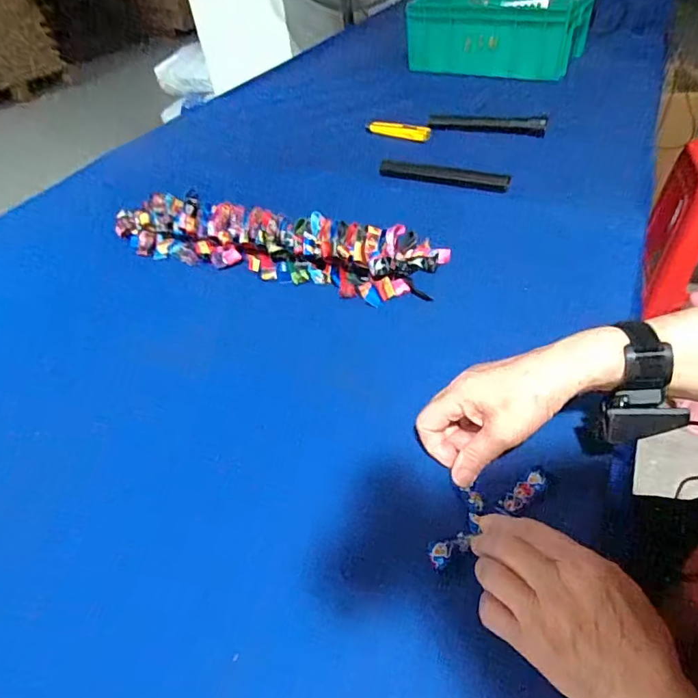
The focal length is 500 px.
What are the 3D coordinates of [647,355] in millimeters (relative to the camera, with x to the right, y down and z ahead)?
(225, 6, 361)

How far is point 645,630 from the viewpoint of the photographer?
28.1 centimetres

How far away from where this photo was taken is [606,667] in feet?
0.908

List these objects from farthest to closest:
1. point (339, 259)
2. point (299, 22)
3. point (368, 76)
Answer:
point (299, 22) > point (368, 76) > point (339, 259)

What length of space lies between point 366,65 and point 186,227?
2.936 ft

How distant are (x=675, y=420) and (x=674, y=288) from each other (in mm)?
1325

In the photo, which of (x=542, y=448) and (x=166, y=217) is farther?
(x=166, y=217)

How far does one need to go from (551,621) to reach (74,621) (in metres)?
0.457

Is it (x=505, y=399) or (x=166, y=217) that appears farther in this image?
(x=166, y=217)

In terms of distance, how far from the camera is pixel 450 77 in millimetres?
1324

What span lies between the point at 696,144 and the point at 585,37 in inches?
17.29

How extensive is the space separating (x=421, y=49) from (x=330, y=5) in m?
0.722

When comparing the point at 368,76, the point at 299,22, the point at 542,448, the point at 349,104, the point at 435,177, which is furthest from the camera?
the point at 299,22

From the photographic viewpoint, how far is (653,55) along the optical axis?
1.378m

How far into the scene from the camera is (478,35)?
1246mm

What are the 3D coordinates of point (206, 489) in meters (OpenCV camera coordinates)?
(-0.168, 0.171, 0.600)

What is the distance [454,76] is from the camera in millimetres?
1320

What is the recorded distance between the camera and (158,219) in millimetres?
764

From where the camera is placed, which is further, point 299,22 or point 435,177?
point 299,22

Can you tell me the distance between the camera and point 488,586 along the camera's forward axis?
0.314m

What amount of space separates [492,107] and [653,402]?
1.196 m

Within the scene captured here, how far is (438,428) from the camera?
0.418 m

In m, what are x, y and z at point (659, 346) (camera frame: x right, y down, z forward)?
(0.233, -0.001, 0.359)
